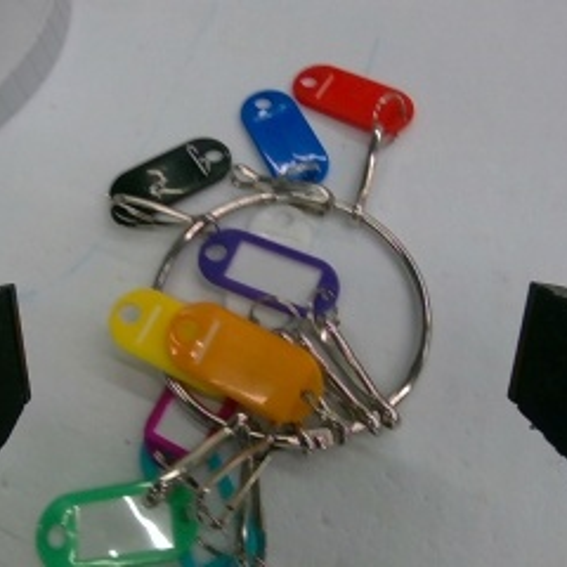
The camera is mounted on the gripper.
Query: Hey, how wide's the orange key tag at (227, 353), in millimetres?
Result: approximately 22 millimetres
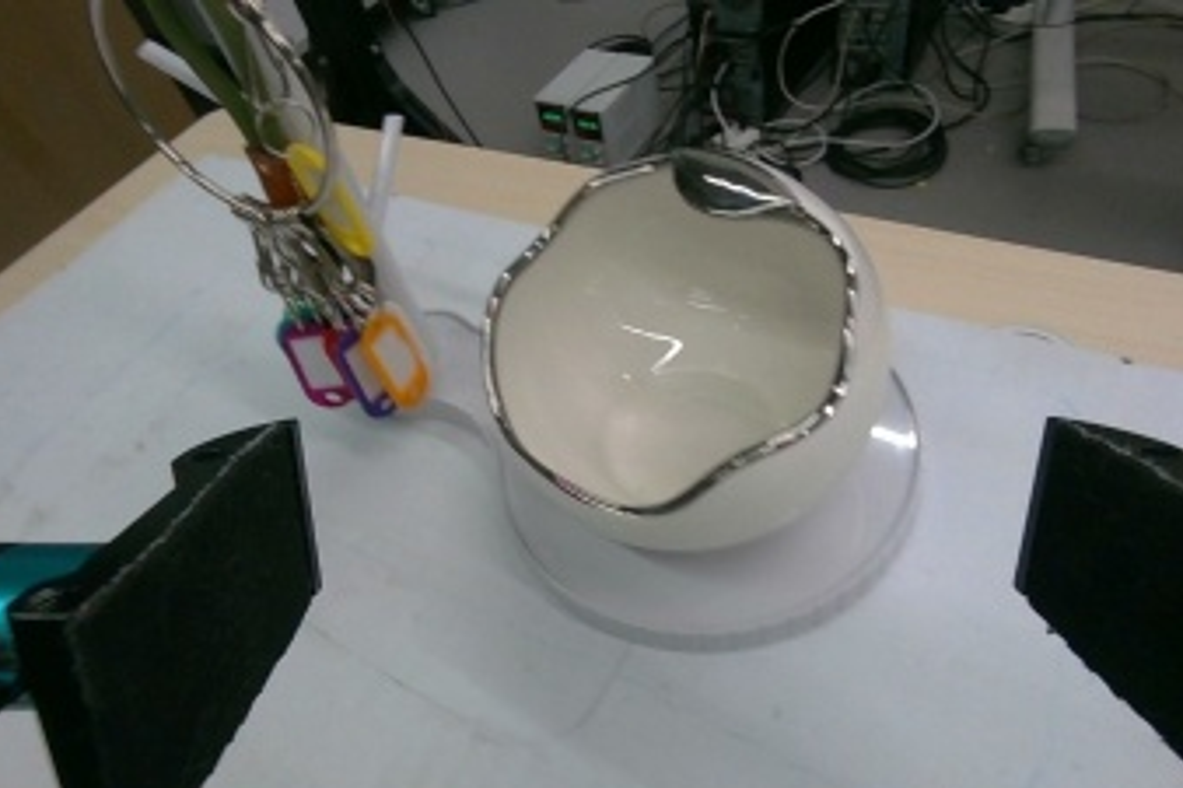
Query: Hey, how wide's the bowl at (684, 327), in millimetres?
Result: approximately 130 millimetres
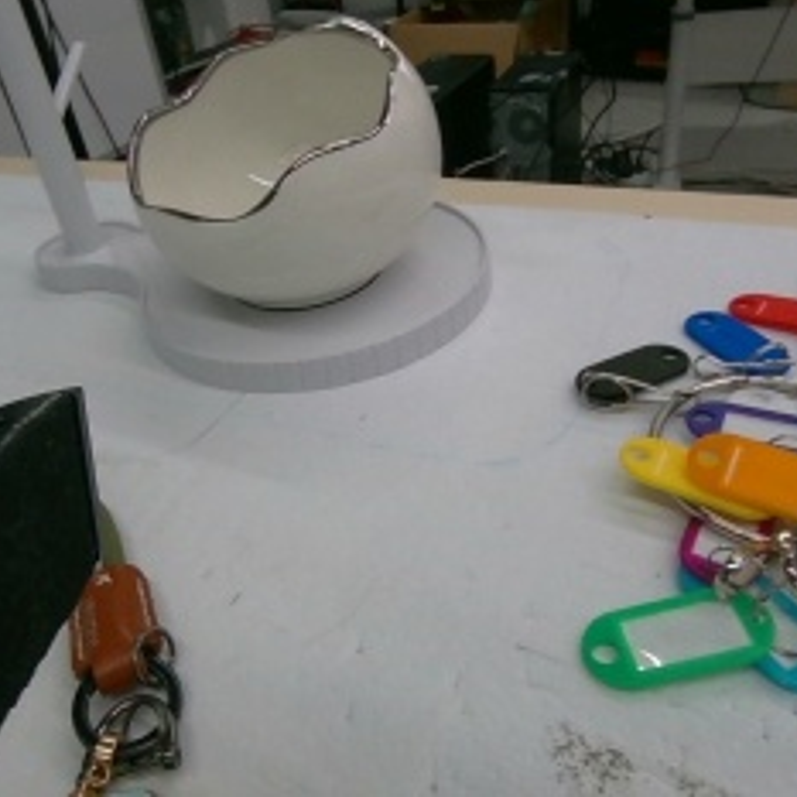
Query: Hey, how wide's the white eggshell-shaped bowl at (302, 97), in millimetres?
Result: approximately 125 millimetres
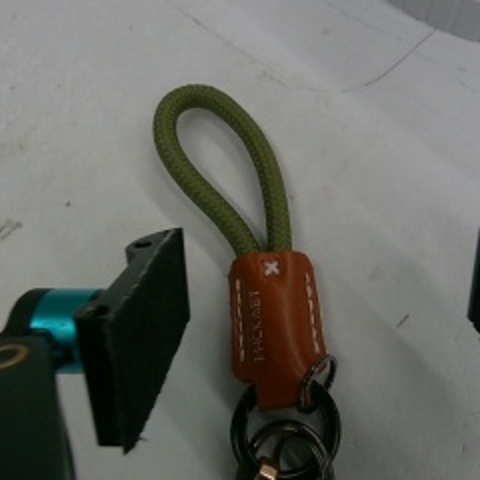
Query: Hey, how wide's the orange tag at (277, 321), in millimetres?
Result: approximately 23 millimetres
